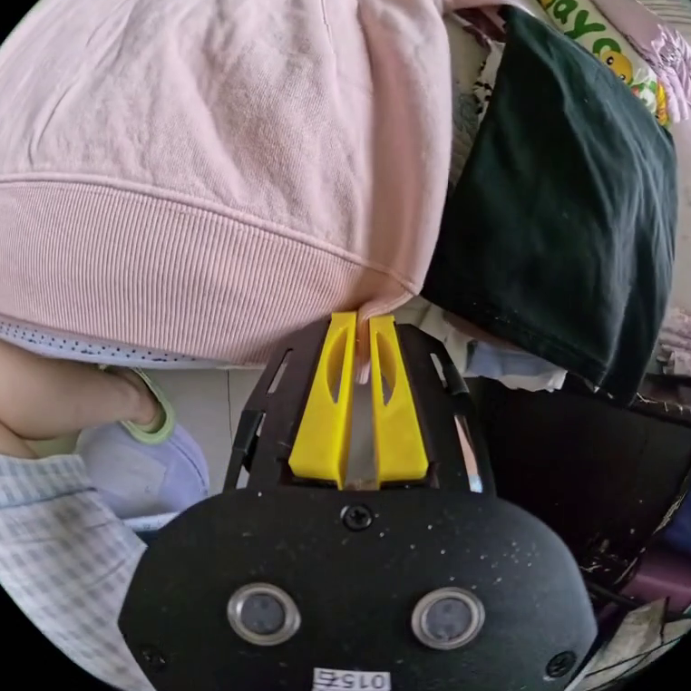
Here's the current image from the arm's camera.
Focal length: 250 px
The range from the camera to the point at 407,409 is 3.0 inches.
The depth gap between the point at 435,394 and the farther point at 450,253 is 3.7 inches.
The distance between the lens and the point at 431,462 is 2.5 inches.
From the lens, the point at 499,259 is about 6.4 inches away.
